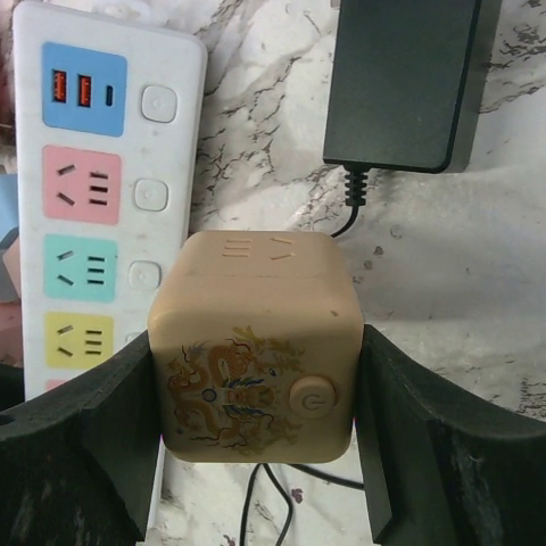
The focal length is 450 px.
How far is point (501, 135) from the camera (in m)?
0.153
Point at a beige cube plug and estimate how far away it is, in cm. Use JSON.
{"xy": [255, 323], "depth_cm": 10.8}
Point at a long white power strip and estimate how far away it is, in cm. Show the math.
Location: (112, 88)
Endpoints: (19, 200), (190, 195)
Apparent size = √((190 - 19)² + (200 - 195)²) = 171 px
Physical size ≈ 7.8 cm
Depth = focal length · physical size / apparent size = 450 · 7.8 / 171 = 20.5 cm
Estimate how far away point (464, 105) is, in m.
0.135
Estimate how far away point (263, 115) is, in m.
0.207
